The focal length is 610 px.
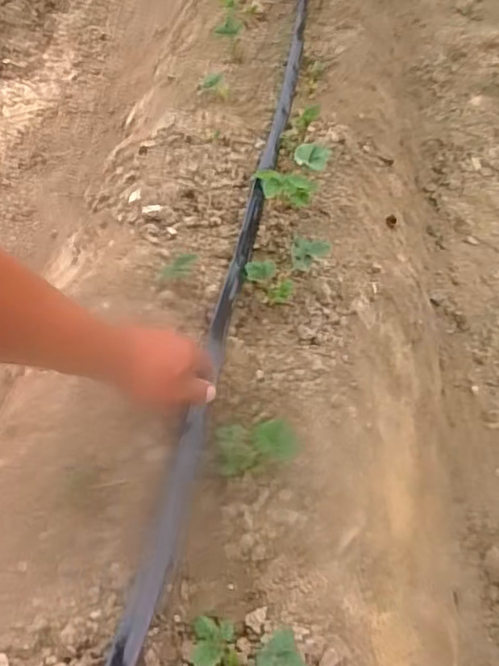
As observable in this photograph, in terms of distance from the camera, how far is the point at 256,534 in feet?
2.06

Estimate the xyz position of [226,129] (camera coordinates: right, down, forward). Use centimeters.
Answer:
(-4.0, -36.3, 104.0)

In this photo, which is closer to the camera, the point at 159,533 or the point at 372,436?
the point at 159,533

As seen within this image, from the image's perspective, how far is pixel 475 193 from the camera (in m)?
1.54

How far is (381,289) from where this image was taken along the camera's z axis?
0.92m

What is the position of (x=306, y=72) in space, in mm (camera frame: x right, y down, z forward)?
(117, -535, 1201)

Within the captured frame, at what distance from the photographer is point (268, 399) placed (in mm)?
729

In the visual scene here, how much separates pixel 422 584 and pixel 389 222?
0.56m

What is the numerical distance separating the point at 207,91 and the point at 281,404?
0.68 metres

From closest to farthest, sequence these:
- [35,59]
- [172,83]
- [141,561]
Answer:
[141,561], [172,83], [35,59]

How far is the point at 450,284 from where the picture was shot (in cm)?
127.9

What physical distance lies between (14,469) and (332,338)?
0.41 m

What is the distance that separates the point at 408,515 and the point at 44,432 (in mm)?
445

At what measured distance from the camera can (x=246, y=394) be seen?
724 millimetres

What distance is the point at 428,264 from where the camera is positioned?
4.054 feet

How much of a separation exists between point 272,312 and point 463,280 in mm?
667

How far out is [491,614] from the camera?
90.5cm

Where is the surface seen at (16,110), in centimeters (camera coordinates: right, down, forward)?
(-66.4, -63.2, 160.9)

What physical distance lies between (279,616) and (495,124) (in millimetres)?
1586

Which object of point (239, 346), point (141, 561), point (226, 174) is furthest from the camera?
point (226, 174)

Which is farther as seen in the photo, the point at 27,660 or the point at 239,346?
the point at 239,346

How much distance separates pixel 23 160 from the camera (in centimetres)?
145.2

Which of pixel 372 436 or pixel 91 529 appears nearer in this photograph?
pixel 91 529
